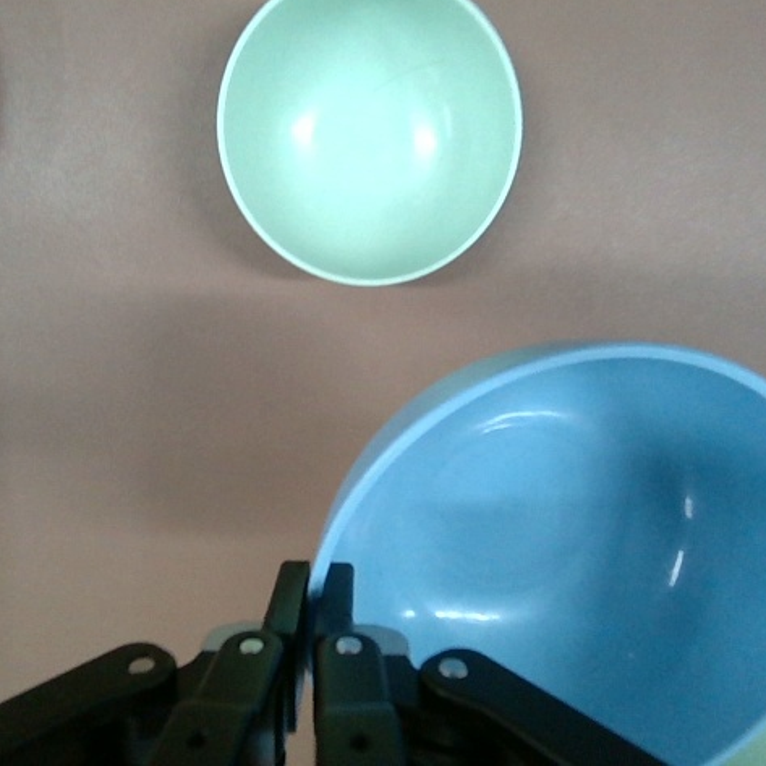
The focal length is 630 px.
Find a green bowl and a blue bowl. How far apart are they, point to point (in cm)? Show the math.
Green bowl: at (370, 114), depth ≈ 31.8 cm
Blue bowl: at (617, 519), depth ≈ 18.9 cm
Gap in the image plane ≈ 19.2 cm
Depth gap = 31.8 - 18.9 = 12.9 cm
Total distance = √(gap in the image plane² + depth gap²) = √(19.2² + 12.9²) = 23.1 cm
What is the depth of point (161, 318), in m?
0.346
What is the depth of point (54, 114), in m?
0.317
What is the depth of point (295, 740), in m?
0.421
